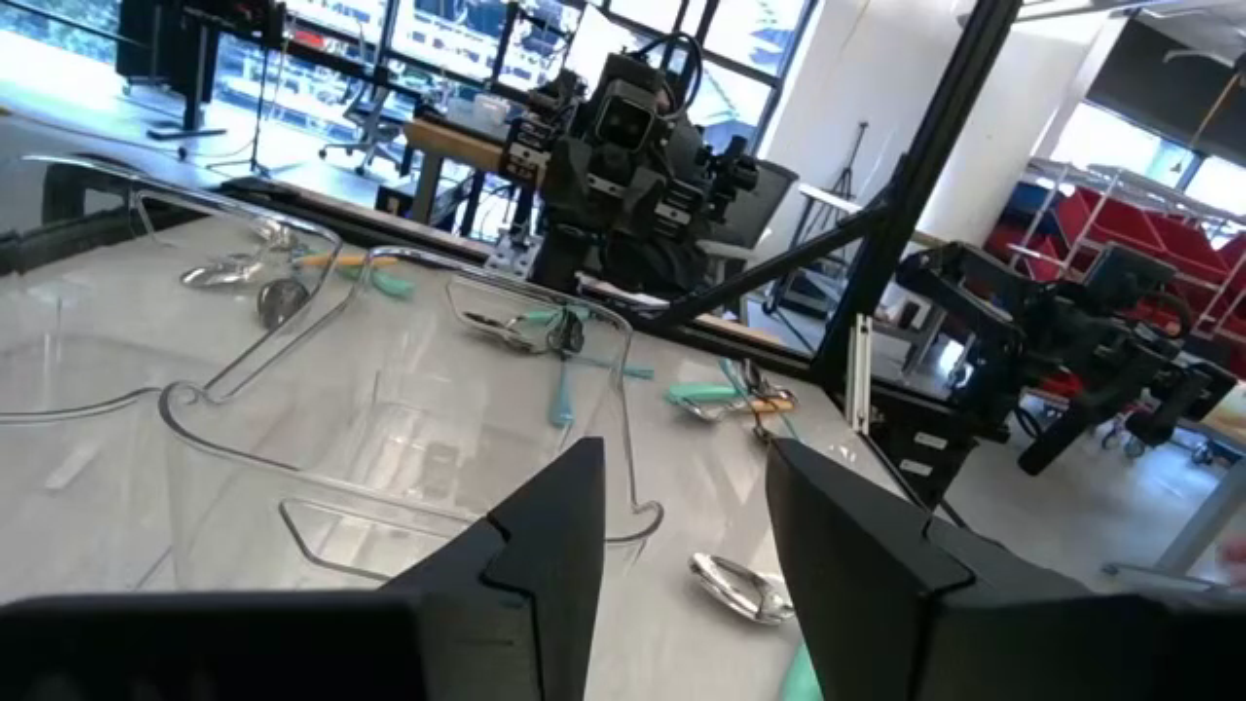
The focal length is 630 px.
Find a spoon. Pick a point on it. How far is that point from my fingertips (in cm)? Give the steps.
Where the fingertips would meet: pixel (687, 466), depth ≈ 11.0 cm
Spoon: pixel (283, 295), depth ≈ 49.0 cm
Ahead = object depth − fingertip depth = 49.0 − 11.0 = 38.0 cm
Right of the fingertips ≈ -28.0 cm
Down from the fingertips ≈ -6.7 cm
Straight-line distance = √(ahead² + right² + down²) = √(38.0² + (-28.0)² + (-6.7)²) = 47.7 cm
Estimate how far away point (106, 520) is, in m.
0.26
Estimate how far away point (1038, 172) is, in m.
3.97
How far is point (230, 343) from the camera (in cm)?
43.1
